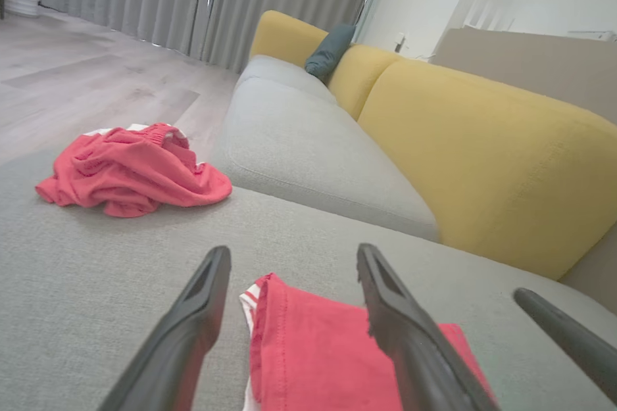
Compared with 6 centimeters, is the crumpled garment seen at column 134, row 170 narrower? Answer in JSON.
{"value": false}
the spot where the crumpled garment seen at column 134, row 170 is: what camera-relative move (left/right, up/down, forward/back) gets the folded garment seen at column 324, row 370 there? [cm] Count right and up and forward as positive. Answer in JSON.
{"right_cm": -17.6, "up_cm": 15.3, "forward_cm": 9.3}
